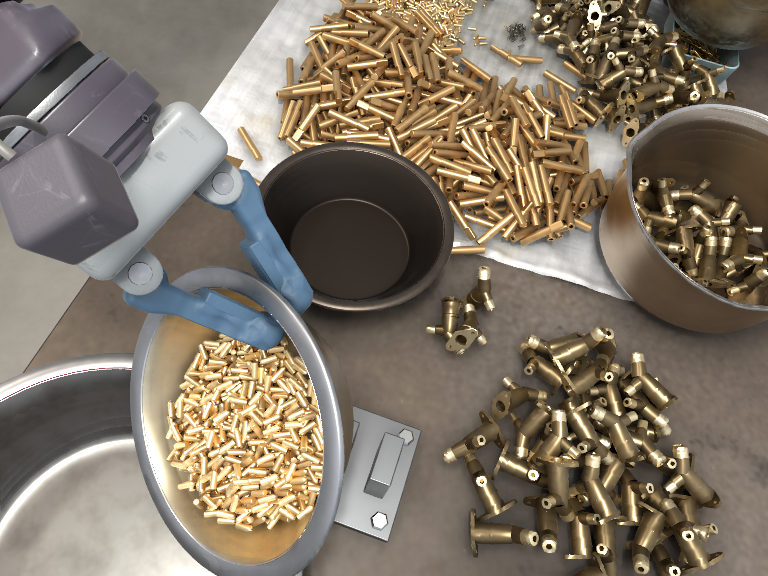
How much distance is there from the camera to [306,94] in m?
0.573

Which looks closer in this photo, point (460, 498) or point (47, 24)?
point (47, 24)

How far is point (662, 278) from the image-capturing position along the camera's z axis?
461 mm

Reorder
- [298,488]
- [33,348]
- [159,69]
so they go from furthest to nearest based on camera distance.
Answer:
[159,69] > [33,348] > [298,488]

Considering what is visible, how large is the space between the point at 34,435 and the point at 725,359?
529mm

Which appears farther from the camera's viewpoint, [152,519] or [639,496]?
[639,496]

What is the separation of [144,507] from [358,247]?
25.4cm

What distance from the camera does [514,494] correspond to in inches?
16.95

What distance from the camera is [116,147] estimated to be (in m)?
0.209

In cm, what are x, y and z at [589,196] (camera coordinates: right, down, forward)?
(18.9, -8.4, 55.0)

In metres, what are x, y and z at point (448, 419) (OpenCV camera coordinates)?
(0.049, 0.099, 0.452)

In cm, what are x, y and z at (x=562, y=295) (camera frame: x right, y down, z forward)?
(15.4, 0.6, 51.9)

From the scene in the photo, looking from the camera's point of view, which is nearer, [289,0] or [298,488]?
[298,488]

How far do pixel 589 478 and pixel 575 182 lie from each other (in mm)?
274

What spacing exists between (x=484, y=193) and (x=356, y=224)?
120 millimetres

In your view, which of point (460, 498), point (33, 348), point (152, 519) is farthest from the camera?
point (33, 348)

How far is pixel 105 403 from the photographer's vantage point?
396 millimetres

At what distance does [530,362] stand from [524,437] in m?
0.058

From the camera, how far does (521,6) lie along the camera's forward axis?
70.9 centimetres

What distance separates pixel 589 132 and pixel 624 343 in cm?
23.8

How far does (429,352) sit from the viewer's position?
1.564 feet

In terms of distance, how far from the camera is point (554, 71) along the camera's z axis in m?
0.659

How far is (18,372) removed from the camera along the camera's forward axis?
1183mm
